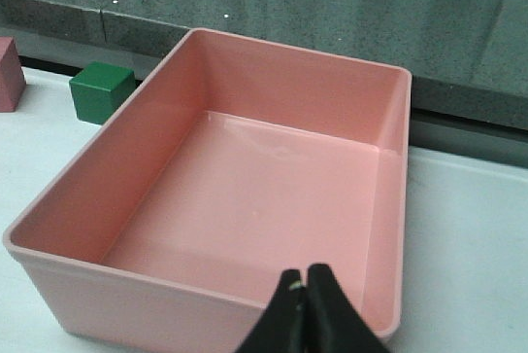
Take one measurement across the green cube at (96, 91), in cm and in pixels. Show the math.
True span ≈ 6.9 cm
Edge pixels: (76, 112), (120, 67)
Apparent span = √((120 − 76)² + (112 − 67)²) = 63 px
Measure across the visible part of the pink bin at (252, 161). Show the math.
True span ≈ 24.0 cm
Edge pixels: (65, 168), (403, 236)
Apparent span = √((403 − 65)² + (236 − 168)²) = 345 px
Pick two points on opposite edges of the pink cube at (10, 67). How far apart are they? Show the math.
True span ≈ 8.1 cm
Edge pixels: (10, 37), (10, 111)
Apparent span = 111 − 37 = 74 px
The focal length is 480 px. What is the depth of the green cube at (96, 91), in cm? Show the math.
Distance from the camera = focal length × true span / apparent span = 480 × 6.9 / 63 = 52.6 cm
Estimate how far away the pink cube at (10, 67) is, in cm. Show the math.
Distance from the camera = focal length × true span / apparent span = 480 × 8.1 / 74 = 52.5 cm
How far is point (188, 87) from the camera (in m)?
0.516
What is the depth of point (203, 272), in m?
0.399
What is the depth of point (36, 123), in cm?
52.3
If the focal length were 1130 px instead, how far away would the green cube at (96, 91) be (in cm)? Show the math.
Distance from the camera = focal length × true span / apparent span = 1130 × 6.9 / 63 = 123.8 cm
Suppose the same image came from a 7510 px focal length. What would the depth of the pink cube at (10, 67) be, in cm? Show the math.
Distance from the camera = focal length × true span / apparent span = 7510 × 8.1 / 74 = 822.0 cm
